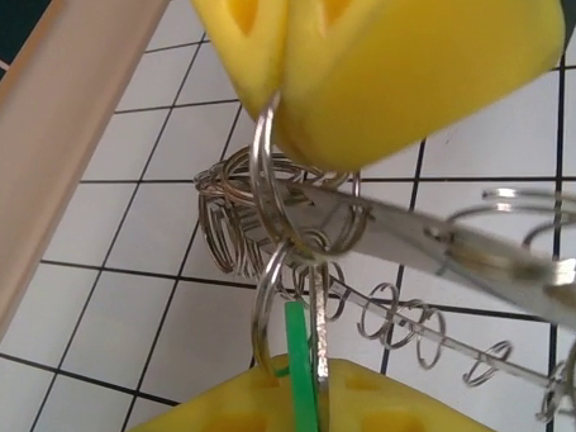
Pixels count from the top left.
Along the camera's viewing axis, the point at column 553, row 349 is 29.0 cm out.
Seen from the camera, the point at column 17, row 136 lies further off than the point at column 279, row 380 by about 48.6 cm.
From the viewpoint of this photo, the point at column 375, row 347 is 34.0 cm away.
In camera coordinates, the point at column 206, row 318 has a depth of 41.5 cm.
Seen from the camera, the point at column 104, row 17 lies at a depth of 66.1 cm.
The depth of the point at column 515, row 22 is 5.7 cm.
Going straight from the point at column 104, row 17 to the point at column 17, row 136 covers 20.6 cm.
